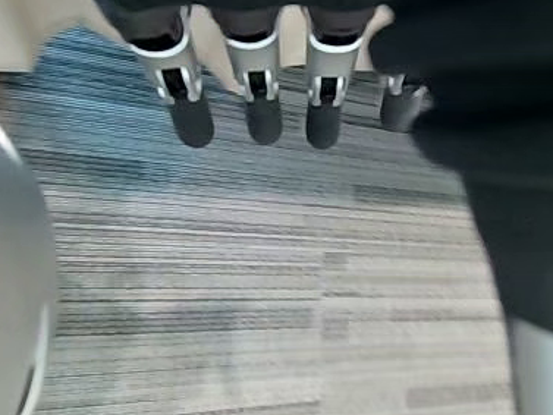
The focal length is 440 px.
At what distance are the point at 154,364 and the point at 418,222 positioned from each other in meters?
0.430

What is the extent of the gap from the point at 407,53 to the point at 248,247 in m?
0.552

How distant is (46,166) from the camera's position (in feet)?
1.773

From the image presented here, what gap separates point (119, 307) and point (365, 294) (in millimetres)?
333

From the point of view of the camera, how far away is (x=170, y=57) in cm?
12.9

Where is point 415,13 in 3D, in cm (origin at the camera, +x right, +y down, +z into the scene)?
(1.9, -2.6, 5.8)

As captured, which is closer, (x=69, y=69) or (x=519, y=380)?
(x=519, y=380)

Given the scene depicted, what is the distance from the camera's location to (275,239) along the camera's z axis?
616 millimetres

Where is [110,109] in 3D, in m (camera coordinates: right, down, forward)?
(-0.212, -0.126, 0.567)

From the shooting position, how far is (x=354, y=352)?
62.8cm

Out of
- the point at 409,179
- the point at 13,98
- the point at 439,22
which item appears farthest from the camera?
the point at 409,179

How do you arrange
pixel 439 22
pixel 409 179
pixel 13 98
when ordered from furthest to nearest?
pixel 409 179 > pixel 13 98 > pixel 439 22

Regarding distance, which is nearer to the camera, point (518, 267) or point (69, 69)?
point (518, 267)

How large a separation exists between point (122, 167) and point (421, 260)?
455mm

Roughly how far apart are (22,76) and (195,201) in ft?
0.839

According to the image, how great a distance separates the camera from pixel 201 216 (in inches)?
23.24

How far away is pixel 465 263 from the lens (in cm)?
70.9

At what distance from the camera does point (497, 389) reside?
70.1cm

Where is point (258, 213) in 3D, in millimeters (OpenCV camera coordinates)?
(-24, 8, 612)

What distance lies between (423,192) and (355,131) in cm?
14.8

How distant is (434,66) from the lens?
59mm

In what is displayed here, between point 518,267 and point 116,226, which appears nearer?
point 518,267

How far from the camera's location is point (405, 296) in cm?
66.4
